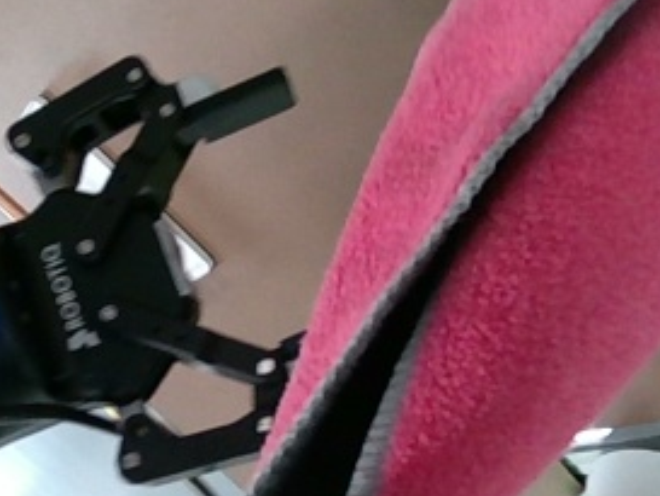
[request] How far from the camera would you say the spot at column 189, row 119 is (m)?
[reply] 0.367m
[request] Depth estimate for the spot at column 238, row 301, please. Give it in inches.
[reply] 39.1in
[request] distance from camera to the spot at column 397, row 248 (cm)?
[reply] 17.4cm
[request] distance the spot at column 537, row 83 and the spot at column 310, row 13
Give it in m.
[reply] 0.529m
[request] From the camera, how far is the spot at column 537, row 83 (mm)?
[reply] 176mm
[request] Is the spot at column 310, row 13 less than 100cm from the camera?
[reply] Yes
